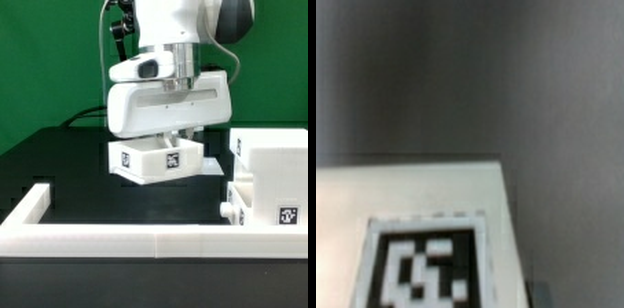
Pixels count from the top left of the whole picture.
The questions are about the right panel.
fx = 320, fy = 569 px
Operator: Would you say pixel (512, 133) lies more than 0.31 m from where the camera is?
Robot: no
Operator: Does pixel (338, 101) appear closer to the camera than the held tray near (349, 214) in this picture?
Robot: no
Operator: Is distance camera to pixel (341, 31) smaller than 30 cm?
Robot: yes
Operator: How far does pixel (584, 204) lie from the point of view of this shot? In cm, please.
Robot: 14.7 cm
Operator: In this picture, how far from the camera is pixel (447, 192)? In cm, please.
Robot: 10.0 cm
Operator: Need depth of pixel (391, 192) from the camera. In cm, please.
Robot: 9.9 cm
